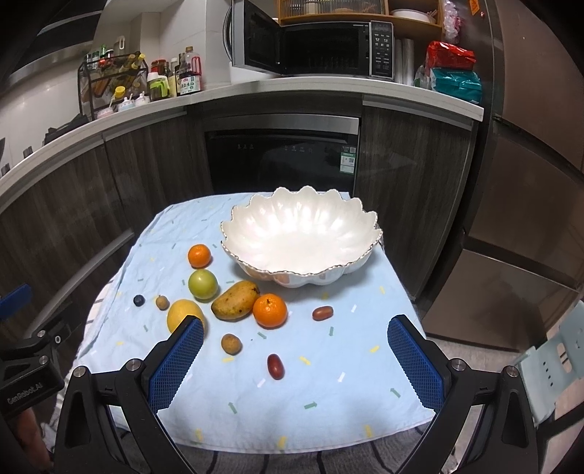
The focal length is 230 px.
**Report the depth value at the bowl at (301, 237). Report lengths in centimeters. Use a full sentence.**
Along the camera's viewing axis, the bowl at (301, 237) is 45.8 centimeters out.

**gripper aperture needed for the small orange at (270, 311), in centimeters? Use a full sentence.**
The breadth of the small orange at (270, 311) is about 4.6 centimeters.

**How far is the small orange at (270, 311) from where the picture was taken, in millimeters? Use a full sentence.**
The z-distance from the camera to the small orange at (270, 311) is 287 millimeters.

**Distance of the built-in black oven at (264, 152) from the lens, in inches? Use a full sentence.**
The built-in black oven at (264, 152) appears at a camera distance of 27.8 inches.

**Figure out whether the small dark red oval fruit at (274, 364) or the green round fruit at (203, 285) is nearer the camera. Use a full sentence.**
Of the green round fruit at (203, 285) and the small dark red oval fruit at (274, 364), the camera is closer to the small dark red oval fruit.

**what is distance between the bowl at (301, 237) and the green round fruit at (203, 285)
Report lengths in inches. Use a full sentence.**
distance from the bowl at (301, 237) to the green round fruit at (203, 285) is roughly 8.7 inches

